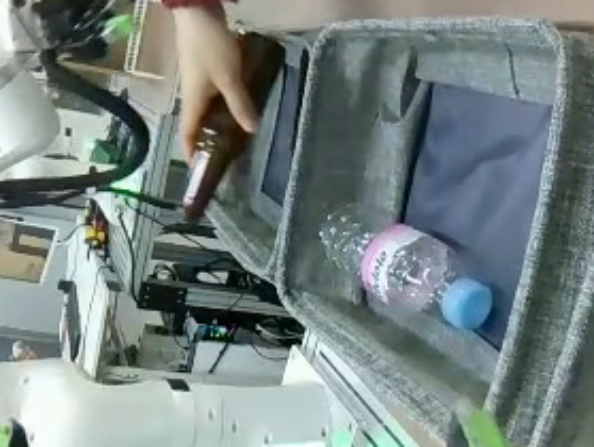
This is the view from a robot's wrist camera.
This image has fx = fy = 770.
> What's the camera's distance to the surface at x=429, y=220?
Somewhere near 22.9 in.
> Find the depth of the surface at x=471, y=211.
Depth: 21.0 in.
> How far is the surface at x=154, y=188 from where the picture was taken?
Somewhere near 90.5 in.
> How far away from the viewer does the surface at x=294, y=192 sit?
Roughly 23.9 in.
